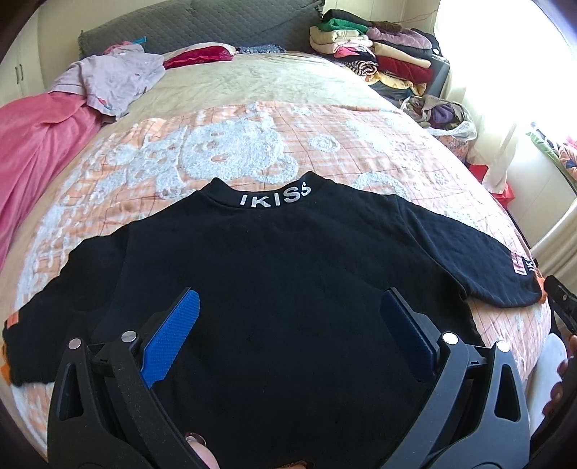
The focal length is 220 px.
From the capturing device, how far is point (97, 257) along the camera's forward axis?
181 mm

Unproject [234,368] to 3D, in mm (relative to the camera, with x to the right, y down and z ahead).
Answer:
(-44, 114, 153)

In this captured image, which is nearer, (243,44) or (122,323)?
(122,323)

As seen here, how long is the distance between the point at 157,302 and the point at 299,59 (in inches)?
54.51

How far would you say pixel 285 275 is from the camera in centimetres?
21.1

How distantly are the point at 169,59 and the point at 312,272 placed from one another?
1.569 m

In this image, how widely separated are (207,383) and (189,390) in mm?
18

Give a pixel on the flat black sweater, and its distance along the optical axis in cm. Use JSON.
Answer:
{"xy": [289, 289], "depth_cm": 20.3}

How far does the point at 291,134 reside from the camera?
407 mm

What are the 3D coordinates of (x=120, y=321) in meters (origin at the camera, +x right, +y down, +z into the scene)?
(-0.160, 0.088, 0.155)

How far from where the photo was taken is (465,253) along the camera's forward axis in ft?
0.784

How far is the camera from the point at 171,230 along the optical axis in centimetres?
22.6

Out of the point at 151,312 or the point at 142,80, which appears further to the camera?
the point at 142,80

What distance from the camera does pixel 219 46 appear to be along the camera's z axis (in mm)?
978

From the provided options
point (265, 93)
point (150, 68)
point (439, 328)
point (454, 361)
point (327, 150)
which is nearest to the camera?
point (454, 361)

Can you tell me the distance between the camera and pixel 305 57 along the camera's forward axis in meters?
1.113

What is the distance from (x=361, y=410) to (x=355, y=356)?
0.051m

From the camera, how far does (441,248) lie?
242 mm
